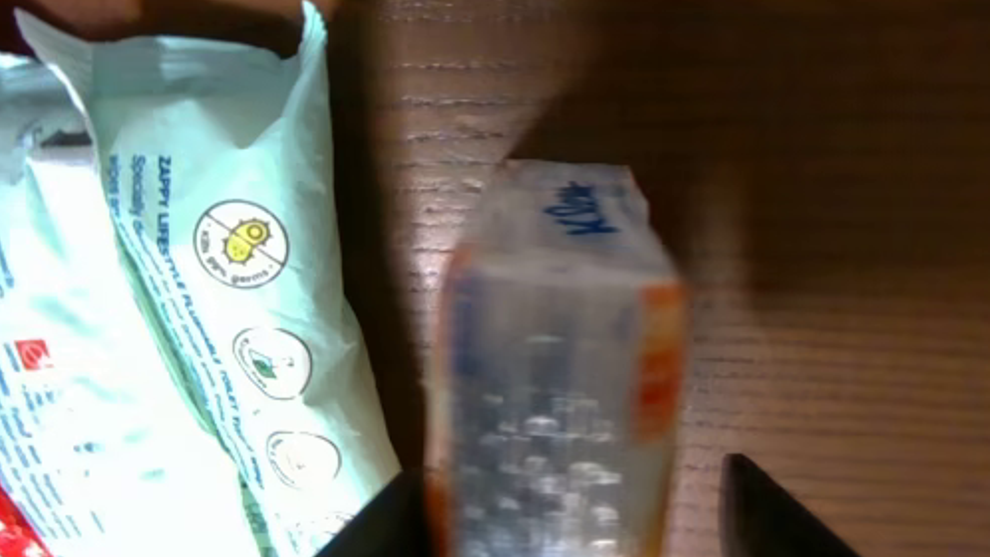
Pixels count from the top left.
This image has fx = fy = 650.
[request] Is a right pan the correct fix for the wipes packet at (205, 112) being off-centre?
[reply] No.
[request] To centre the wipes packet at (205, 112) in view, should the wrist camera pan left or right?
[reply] Left.
